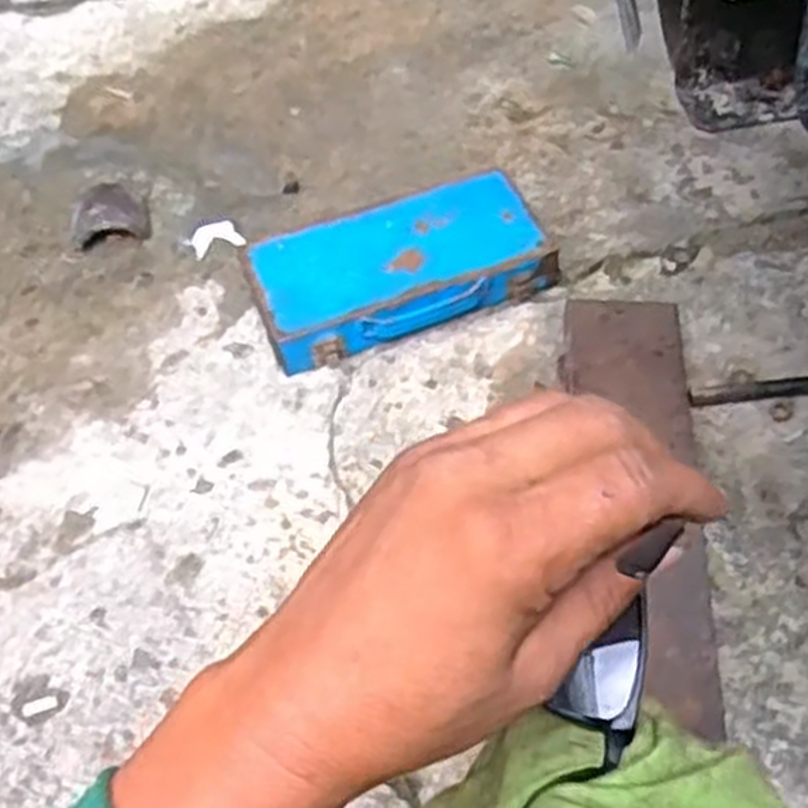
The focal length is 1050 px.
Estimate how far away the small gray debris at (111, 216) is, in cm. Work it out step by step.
Endpoints: (72, 221), (151, 221)
Physical size: about 8.7 cm
Size in pixels = 151 - 72 = 79 px
Depth = focal length * physical size / size in pixels = 1050 * 8.7 / 79 = 115.6 cm
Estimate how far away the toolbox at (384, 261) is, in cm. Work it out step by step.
Endpoints: (260, 313), (536, 221)
Physical size: about 30.9 cm
Size in pixels = sqrt((536 - 260)^2 + (313 - 221)^2) = 291 px
Depth = focal length * physical size / size in pixels = 1050 * 30.9 / 291 = 111.5 cm
